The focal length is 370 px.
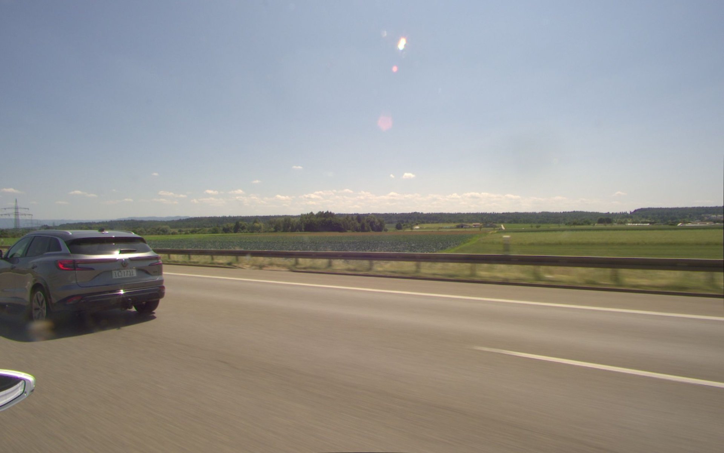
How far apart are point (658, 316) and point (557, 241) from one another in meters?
59.1

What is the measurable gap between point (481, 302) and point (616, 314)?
8.26 ft

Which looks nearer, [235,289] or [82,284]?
[82,284]

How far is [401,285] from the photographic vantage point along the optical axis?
11.2m

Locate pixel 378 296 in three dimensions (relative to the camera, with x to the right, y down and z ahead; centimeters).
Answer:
(39, 154, 943)

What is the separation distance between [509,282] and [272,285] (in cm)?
724

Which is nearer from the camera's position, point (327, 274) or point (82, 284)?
point (82, 284)

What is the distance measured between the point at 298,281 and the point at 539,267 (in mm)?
7693

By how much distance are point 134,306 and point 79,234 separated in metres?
1.70

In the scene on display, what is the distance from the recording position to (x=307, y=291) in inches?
408

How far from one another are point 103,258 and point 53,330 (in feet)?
6.42

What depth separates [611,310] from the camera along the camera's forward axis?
7.42m

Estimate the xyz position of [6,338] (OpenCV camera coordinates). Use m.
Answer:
(-5.35, 1.52, 5.57)

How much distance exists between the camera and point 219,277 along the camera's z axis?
1360 cm

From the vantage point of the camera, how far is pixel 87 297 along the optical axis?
5.14 meters

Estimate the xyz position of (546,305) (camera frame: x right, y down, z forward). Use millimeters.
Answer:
(3962, 1488, 7979)

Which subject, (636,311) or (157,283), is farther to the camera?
(636,311)

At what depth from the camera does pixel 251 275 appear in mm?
14445

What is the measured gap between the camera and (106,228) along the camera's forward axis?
6.46 metres

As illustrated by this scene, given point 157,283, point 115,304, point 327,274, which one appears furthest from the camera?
point 327,274

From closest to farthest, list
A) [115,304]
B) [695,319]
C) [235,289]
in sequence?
1. [115,304]
2. [695,319]
3. [235,289]

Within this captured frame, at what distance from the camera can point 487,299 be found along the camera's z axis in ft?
28.8

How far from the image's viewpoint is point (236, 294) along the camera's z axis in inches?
382
